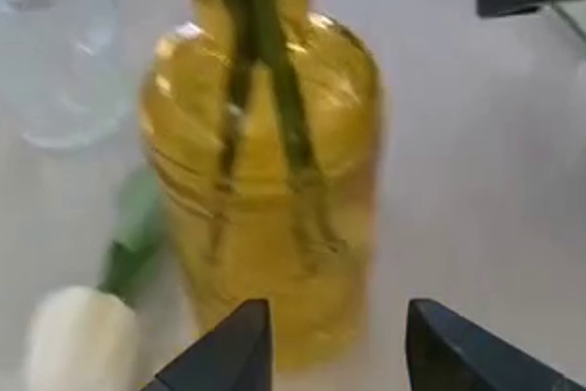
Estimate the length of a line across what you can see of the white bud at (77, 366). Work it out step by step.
True size ~ 3.3 cm
Opposite edges: (24, 361), (133, 373)
Apparent size = sqrt((133 - 24)**2 + (373 - 361)**2) = 110 px
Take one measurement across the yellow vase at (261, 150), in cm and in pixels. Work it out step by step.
True size ~ 6.0 cm
Opposite edges: (151, 164), (380, 136)
Apparent size = sqrt((380 - 151)**2 + (164 - 136)**2) = 231 px
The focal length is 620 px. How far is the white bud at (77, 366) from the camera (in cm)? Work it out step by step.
Depth = focal length * true size / apparent size = 620 * 3.3 / 110 = 18.6 cm
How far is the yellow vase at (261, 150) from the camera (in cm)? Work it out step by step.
Depth = focal length * true size / apparent size = 620 * 6.0 / 231 = 16.1 cm
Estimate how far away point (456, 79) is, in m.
0.325
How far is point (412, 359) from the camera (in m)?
0.102
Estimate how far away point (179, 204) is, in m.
0.167
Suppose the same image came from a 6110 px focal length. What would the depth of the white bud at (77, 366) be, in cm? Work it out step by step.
Depth = focal length * true size / apparent size = 6110 * 3.3 / 110 = 183.3 cm
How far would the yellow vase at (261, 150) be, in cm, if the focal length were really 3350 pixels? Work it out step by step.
Depth = focal length * true size / apparent size = 3350 * 6.0 / 231 = 87.0 cm
